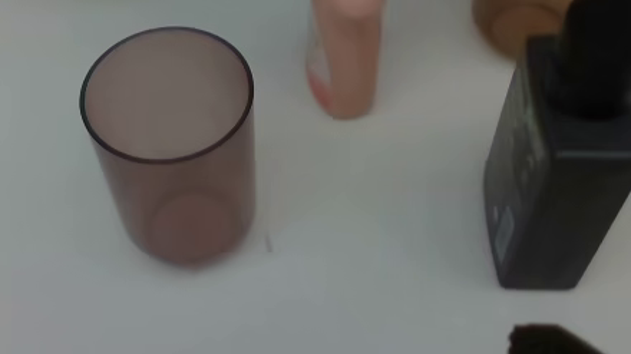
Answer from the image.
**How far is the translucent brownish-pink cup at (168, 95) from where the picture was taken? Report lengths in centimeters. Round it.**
Around 38 cm.

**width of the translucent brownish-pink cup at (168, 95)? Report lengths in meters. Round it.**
Around 0.06 m, I'd say.

